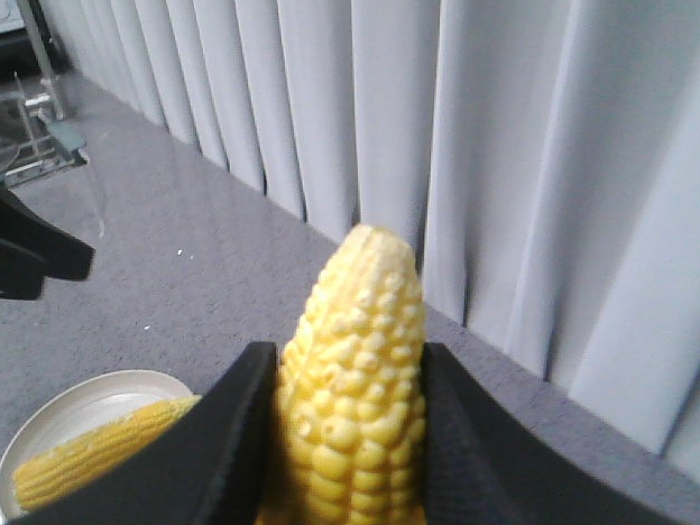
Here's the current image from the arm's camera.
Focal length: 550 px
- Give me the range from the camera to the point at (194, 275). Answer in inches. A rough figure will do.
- 32 inches.
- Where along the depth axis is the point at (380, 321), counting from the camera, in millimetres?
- 102 millimetres.
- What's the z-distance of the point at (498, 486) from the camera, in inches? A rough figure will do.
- 3 inches.
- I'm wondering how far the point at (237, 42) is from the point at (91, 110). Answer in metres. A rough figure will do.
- 0.70 metres.
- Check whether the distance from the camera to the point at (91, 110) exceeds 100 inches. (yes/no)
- No.
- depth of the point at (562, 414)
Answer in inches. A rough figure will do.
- 23 inches.
